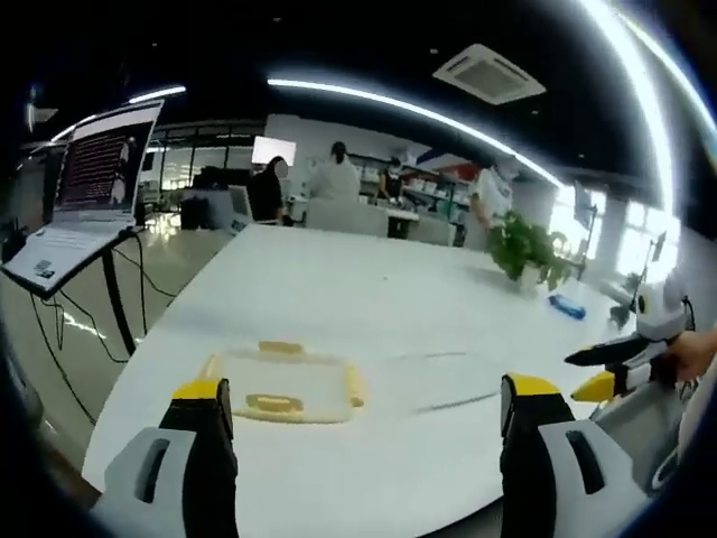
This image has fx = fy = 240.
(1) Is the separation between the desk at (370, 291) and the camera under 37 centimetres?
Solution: No.
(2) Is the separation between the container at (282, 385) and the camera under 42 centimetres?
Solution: Yes.
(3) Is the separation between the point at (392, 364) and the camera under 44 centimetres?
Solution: Yes.
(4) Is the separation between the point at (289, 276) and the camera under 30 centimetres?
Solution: No.
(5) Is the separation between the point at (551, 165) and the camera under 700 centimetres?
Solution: Yes.
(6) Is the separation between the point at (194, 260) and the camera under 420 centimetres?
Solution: Yes.
